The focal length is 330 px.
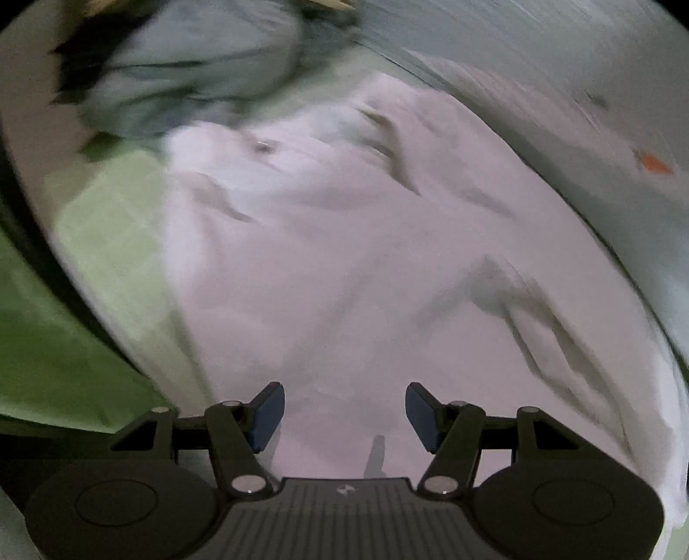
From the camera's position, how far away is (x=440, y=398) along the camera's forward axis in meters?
0.221

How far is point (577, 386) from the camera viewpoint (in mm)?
246

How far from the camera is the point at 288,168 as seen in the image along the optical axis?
285mm

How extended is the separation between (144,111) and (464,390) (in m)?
0.384

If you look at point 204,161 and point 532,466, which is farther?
point 204,161

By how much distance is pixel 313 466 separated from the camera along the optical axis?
0.177 meters

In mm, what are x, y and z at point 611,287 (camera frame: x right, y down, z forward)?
(403, -1, 372)

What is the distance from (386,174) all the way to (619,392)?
33.9cm

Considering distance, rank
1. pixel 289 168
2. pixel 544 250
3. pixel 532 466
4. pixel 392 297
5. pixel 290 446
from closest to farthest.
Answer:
1. pixel 532 466
2. pixel 290 446
3. pixel 392 297
4. pixel 289 168
5. pixel 544 250

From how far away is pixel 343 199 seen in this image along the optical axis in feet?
0.922

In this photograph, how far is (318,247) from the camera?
24.8 cm

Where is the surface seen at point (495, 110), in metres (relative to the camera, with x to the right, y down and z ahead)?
(0.233, -0.274, 0.424)

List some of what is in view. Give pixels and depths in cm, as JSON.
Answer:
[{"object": "white shirt", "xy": [345, 266], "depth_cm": 23.6}, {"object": "green checked bed sheet", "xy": [106, 240], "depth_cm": 20.8}]

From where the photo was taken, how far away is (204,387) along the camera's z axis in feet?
0.604

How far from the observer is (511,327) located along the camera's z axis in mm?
273

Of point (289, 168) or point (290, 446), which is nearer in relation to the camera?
point (290, 446)

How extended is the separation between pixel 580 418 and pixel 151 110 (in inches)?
21.03

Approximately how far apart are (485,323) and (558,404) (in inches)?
4.73
